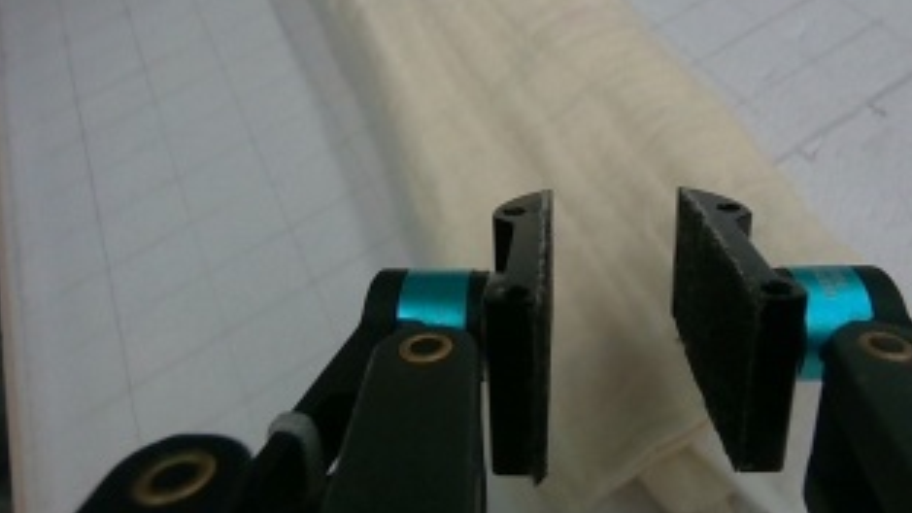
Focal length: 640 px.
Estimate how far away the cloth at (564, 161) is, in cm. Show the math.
True span ≈ 8.0 cm
Endpoints: (417, 223), (715, 98)
Span in pixels = √((715 - 417)² + (223 - 98)²) = 323 px
Depth = focal length · true span / span in pixels = 640 · 8.0 / 323 = 15.9 cm
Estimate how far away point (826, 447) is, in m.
0.066
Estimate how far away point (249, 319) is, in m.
0.153
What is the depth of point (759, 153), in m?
0.148
